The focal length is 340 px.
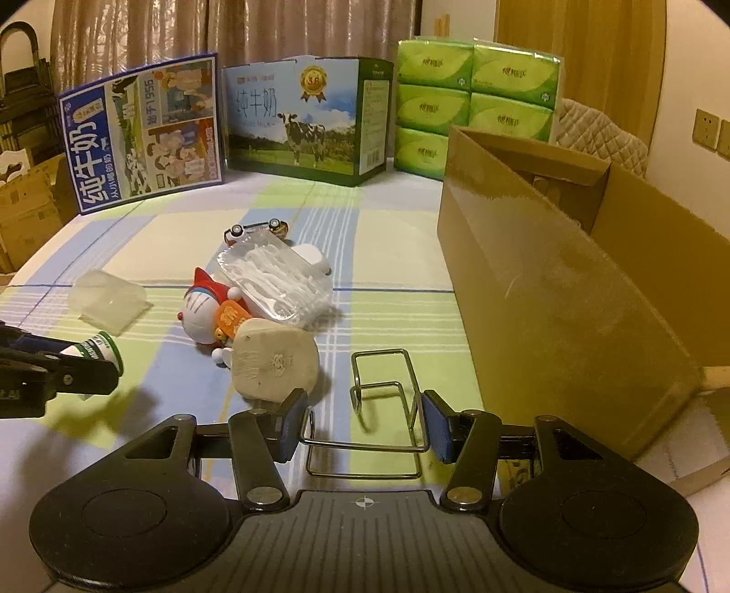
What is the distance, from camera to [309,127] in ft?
1.482

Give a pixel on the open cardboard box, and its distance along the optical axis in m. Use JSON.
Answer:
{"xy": [548, 283], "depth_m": 0.122}

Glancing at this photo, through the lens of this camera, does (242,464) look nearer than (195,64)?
Yes

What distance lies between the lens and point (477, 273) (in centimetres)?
22.3

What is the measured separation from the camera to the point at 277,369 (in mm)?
183

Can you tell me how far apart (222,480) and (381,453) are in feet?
0.284

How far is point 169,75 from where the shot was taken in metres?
0.347

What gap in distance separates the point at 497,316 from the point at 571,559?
156 mm

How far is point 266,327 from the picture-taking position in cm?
18.3

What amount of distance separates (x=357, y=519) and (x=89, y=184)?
624mm

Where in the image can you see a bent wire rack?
(379, 356)

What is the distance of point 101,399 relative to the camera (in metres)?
0.181

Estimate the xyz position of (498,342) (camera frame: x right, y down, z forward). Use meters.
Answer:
(0.074, 0.015, 0.178)

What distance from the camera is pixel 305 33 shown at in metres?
1.010

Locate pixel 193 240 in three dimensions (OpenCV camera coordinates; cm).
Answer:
(-19.8, -8.8, 35.5)

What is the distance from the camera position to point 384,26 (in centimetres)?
103.5

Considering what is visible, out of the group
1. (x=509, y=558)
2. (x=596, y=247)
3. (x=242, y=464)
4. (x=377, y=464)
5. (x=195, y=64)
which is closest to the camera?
(x=509, y=558)

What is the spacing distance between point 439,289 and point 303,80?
37.3cm

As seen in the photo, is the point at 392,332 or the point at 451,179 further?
the point at 451,179
